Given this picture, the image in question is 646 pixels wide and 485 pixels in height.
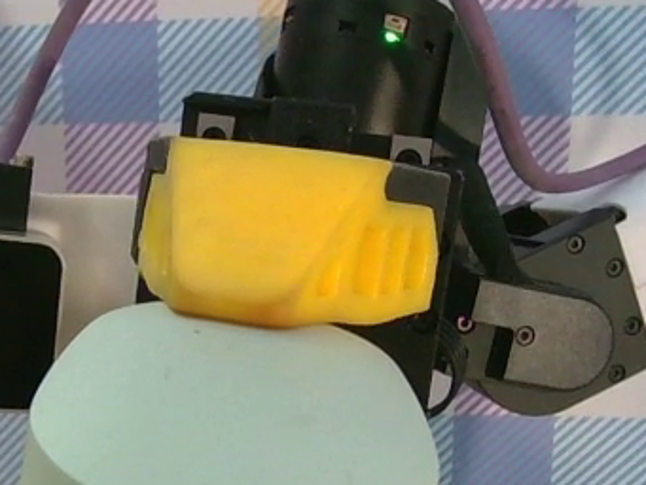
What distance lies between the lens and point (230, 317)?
0.090 metres

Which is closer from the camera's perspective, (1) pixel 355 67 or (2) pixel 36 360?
(2) pixel 36 360

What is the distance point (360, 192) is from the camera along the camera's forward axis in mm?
105

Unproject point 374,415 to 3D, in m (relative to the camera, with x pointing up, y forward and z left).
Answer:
(-0.018, 0.077, -0.005)

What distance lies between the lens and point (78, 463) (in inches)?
2.28

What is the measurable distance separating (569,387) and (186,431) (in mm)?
210

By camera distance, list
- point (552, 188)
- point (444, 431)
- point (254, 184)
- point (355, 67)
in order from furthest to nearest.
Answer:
point (444, 431)
point (552, 188)
point (355, 67)
point (254, 184)

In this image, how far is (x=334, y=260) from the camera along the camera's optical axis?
0.099 m

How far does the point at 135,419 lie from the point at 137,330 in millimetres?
20

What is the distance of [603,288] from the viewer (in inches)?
10.32

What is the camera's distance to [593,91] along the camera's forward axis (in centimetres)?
66.6

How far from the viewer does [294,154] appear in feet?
0.348

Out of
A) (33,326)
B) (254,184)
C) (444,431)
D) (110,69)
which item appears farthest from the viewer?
(444,431)

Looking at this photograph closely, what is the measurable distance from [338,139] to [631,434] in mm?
625

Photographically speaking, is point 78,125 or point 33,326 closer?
point 33,326

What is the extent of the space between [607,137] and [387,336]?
562 millimetres

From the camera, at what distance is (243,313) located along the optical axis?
3.52 inches

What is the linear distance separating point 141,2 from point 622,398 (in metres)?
0.547

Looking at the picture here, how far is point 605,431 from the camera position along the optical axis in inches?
27.41

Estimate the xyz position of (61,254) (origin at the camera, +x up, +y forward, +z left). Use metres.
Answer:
(-0.003, 0.166, 0.060)

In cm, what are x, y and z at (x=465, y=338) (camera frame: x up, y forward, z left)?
(-3.0, 24.3, -4.4)

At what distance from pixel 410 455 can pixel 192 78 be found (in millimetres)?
614

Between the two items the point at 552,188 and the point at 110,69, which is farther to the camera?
the point at 110,69
